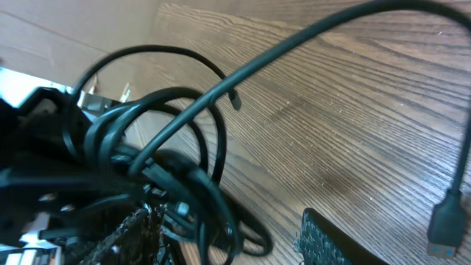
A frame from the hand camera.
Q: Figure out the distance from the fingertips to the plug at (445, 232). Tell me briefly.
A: 14.4 cm in a straight line.
